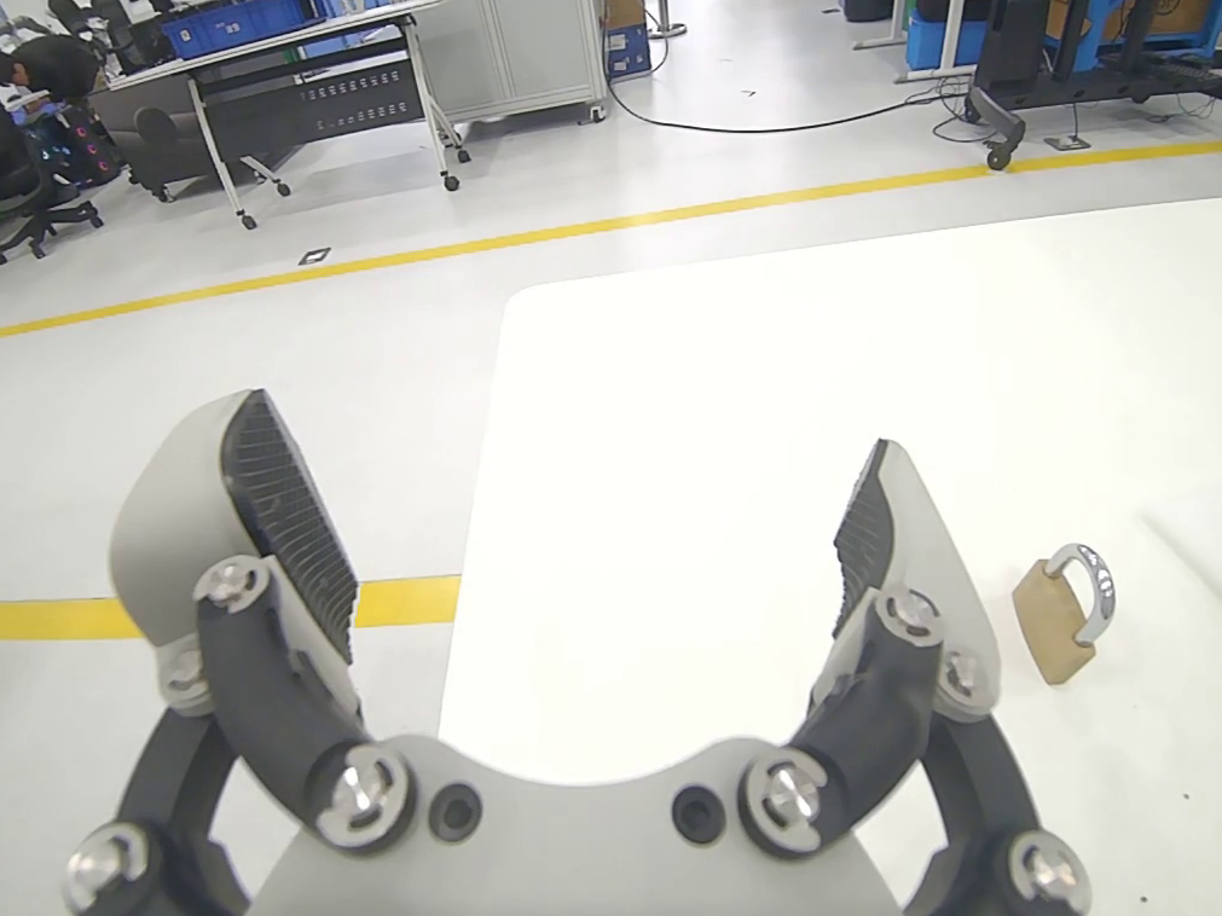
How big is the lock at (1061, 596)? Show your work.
Real size ≈ 4.1 cm
Edge pixels: (1041, 560), (1093, 655)
Apparent size = √((1093 − 1041)² + (655 − 560)²) = 108 px
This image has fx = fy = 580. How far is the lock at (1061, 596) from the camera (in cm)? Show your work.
Distance = focal length × real size ÷ apparent size = 580 × 4.1 ÷ 108 = 22.0 cm
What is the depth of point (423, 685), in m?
1.012
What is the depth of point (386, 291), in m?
2.072
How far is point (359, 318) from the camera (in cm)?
197.4
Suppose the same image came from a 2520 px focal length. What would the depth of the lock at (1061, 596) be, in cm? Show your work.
Distance = focal length × real size ÷ apparent size = 2520 × 4.1 ÷ 108 = 95.7 cm
